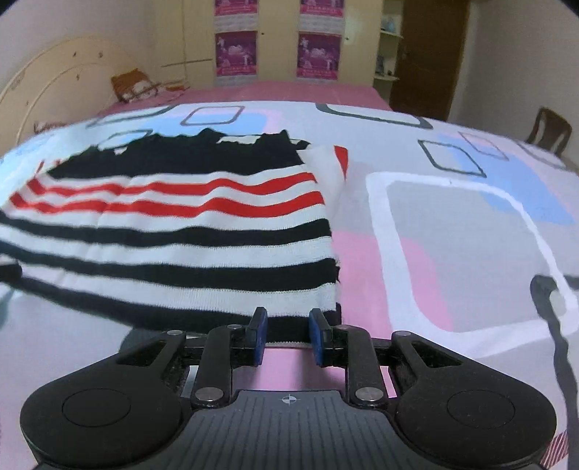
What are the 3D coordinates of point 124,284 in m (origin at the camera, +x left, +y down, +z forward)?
(0.125, 0.036, 0.178)

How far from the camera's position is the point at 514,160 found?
0.43m

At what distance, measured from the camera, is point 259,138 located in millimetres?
343

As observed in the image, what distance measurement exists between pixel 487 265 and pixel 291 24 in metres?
2.57

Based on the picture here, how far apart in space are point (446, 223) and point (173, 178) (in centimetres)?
28.6

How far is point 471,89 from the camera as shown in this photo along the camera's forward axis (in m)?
2.33

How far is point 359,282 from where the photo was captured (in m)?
0.19

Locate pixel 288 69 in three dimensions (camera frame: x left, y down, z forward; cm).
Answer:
(1.1, -154.4, 220.2)

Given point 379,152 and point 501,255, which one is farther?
point 379,152

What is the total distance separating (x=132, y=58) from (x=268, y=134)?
2.21 meters

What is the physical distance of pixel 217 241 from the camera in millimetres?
206

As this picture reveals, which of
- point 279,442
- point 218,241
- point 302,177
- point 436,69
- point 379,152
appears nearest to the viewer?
point 279,442

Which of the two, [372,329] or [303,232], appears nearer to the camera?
[372,329]

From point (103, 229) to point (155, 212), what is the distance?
5.5cm

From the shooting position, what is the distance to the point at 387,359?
0.09 metres

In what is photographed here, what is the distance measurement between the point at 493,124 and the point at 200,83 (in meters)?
2.96

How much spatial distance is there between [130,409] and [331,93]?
1.82 metres

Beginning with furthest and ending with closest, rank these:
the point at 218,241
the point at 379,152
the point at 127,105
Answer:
the point at 127,105
the point at 379,152
the point at 218,241

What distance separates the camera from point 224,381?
0.06 metres

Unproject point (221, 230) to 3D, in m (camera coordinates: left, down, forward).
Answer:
(0.054, -0.004, 0.212)

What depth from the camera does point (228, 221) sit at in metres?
0.22

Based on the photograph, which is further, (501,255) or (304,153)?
(304,153)

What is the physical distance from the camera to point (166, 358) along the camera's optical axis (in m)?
0.07
